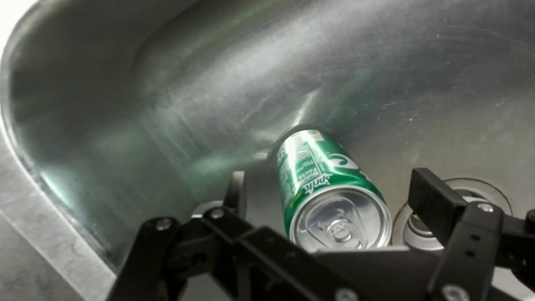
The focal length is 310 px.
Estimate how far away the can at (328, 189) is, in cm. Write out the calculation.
Actual size ≈ 5.1 cm
Edges: (283, 196), (373, 184)
Apparent size = √((373 - 283)² + (196 - 184)²) = 91 px
Depth = focal length × actual size / apparent size = 310 × 5.1 / 91 = 17.4 cm
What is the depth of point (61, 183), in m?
0.133
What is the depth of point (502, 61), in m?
0.236
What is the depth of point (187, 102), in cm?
23.5
